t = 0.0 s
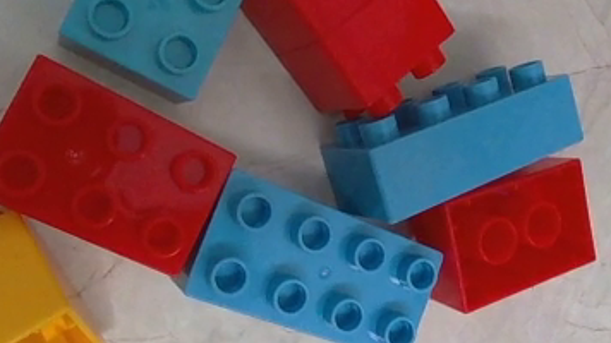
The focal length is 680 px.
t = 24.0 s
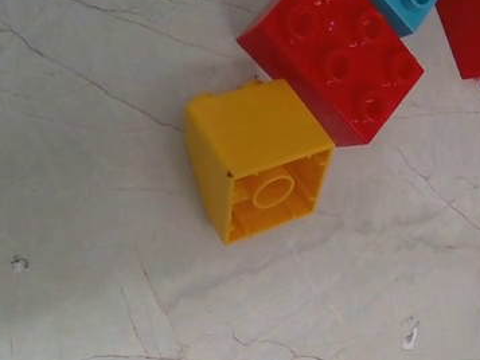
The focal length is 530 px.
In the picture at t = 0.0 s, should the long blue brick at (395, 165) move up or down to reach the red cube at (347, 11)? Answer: up
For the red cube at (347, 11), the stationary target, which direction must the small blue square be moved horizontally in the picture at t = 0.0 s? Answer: right
